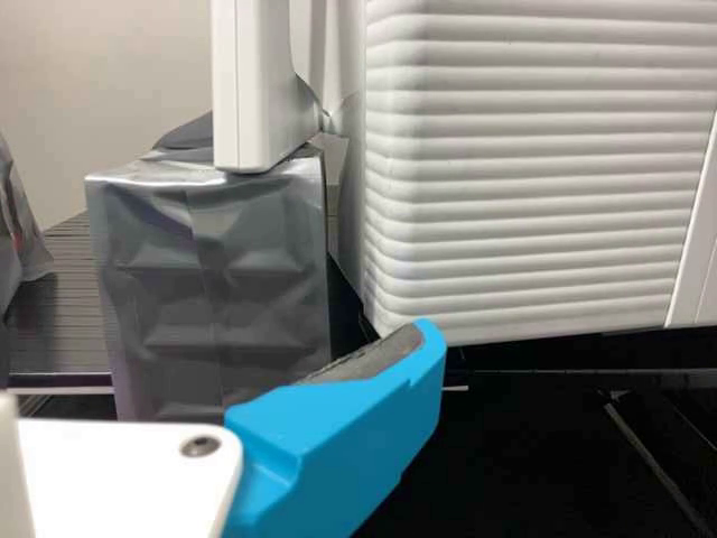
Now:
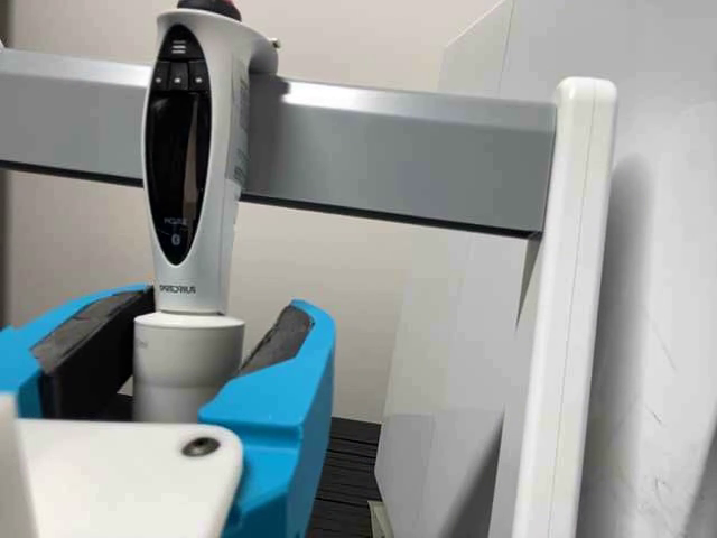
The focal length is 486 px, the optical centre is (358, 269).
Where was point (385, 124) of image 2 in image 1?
out of view
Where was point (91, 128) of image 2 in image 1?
out of view
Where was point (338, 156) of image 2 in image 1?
out of view
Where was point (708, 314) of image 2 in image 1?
out of view
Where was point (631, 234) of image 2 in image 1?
out of view
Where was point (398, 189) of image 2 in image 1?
out of view
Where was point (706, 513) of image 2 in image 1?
out of view
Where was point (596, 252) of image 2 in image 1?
out of view
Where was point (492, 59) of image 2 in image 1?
out of view
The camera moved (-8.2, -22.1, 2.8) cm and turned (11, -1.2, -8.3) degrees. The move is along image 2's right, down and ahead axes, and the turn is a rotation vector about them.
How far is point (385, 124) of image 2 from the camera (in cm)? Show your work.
In image 1: out of view, so can't triangulate
Depth by eye ≈ 19.0 cm
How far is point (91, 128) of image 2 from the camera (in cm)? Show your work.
In image 1: out of view, so can't triangulate
Depth by eye ≈ 20.3 cm
